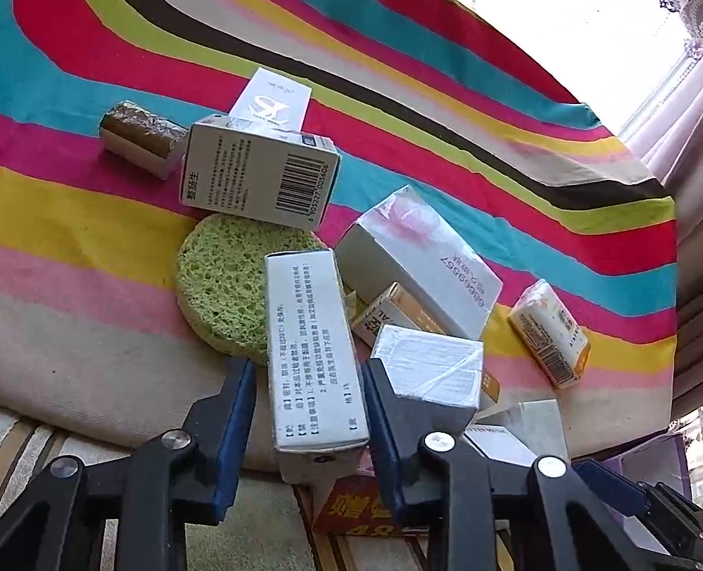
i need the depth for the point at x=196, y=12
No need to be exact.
29 centimetres
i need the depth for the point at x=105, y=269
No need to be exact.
14 centimetres
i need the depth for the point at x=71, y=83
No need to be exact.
18 centimetres
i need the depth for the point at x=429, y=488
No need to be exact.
7 centimetres
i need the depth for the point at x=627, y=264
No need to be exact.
47 centimetres
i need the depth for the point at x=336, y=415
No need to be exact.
10 centimetres
